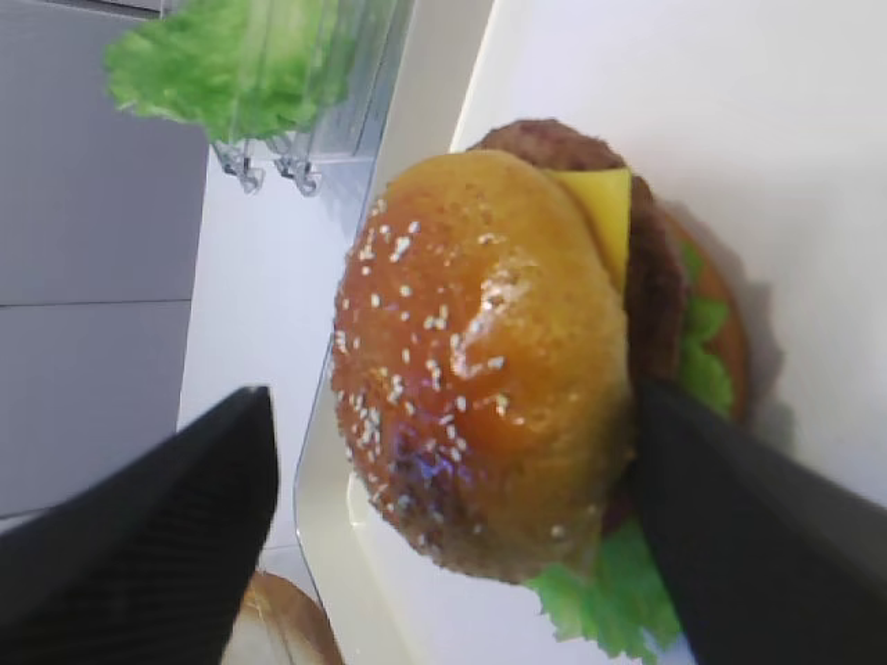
(1) would 1.1cm of forward travel leave the gripper short of the frilly green lettuce at [617, 597]
Solution: Yes.
(2) Quick one: is the yellow cheese at [606, 214] leftward of the tool tip?
Solution: No.
(3) In the wrist camera image, does the gripper need to move up or down to point straight at the hamburger at [485, 360]?
Solution: up
(4) how far forward must the claw go to be level with the yellow cheese at [606, 214]
[centimeters] Leave out the unit.
Solution: 2.0
(5) side-to-side offset of the hamburger at [485, 360] from fingertips
[centimeters]
Solution: right 0.6
